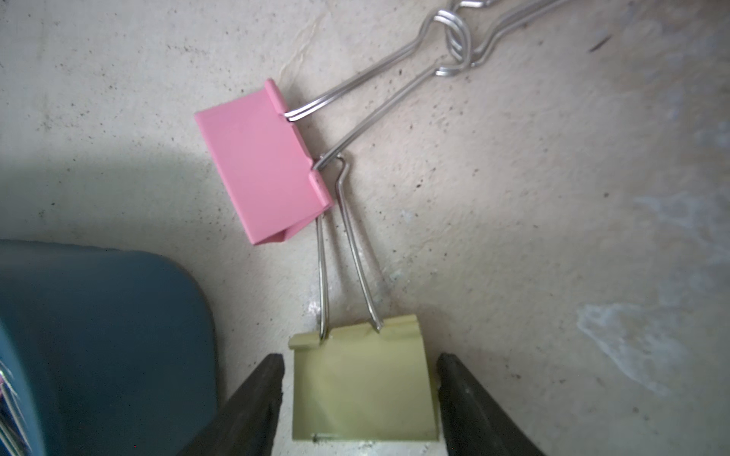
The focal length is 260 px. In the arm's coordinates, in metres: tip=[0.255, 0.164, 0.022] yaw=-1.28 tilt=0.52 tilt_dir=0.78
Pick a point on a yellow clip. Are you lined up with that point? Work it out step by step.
Yellow clip: at (363, 390)
Where the gripper would land: (362, 372)
Gap right in the picture ≈ 0.001 m
Gap up in the picture ≈ -0.002 m
Picture right, in the arm's axes = (cos(yaw), sin(yaw)) = (cos(-1.28), sin(-1.28)) = (0.287, -0.958)
Picture up, in the arm's axes = (-sin(yaw), cos(yaw)) = (0.958, 0.287)
Move = gap right × picture right + gap up × picture up = 0.001 × (0.287, -0.958) + (-0.002) × (0.958, 0.287) = (-0.002, -0.002) m
Goal = tip + move = (0.255, 0.164) + (-0.002, -0.002) = (0.253, 0.162) m
Length of the move = √((-0.002)² + (-0.002)²) = 0.003 m
Lined up (within 0.02 m)? 0.003 < 0.02, so yes
